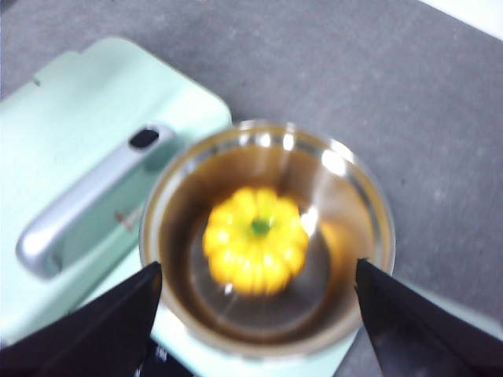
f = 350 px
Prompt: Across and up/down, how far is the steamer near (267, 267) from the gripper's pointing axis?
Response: The in-plane displacement from the gripper axis to the steamer near (267, 267) amounts to 0.6 cm to the right and 6.9 cm down.

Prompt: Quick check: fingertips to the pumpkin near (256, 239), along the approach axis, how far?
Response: The remaining forward travel before the fingers are even with the pumpkin near (256, 239) is 11.6 cm.

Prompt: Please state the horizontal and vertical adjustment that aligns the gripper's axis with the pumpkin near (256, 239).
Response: The alignment correction needed for the pumpkin near (256, 239) in the gripper frame is 0.2 cm to the left and 5.3 cm down.

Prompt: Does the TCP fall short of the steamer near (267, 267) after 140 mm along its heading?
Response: no

